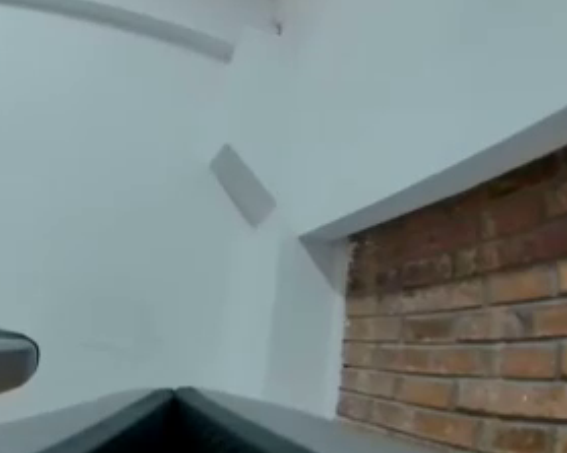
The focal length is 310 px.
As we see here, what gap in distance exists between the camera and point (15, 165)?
22.99 inches

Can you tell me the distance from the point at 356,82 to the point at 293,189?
0.312m

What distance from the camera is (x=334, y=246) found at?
855 millimetres

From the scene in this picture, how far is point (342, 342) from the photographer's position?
2.578ft

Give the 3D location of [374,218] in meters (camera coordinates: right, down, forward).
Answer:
(0.198, -0.018, 0.692)

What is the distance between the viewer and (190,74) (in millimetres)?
988

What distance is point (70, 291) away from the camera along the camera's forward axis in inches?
23.36

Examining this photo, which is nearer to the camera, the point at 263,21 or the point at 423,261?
the point at 423,261

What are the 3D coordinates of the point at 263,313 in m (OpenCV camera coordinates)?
(-0.043, 0.214, 0.747)

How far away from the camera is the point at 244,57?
0.967m

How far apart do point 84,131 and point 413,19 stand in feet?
2.816

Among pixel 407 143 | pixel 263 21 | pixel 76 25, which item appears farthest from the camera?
pixel 263 21

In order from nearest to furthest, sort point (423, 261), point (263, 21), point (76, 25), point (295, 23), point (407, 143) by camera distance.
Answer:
1. point (407, 143)
2. point (423, 261)
3. point (76, 25)
4. point (295, 23)
5. point (263, 21)

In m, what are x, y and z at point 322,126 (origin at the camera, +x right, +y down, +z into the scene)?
(0.107, -0.256, 0.812)

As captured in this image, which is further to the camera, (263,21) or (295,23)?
(263,21)

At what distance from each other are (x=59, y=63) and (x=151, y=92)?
0.320 m

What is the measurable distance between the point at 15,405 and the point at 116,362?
269 mm

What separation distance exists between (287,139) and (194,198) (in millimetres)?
323

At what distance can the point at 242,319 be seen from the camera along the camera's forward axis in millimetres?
801

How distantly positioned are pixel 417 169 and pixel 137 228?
0.646 metres

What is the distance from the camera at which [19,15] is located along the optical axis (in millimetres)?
684

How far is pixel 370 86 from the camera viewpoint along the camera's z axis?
2.243 ft
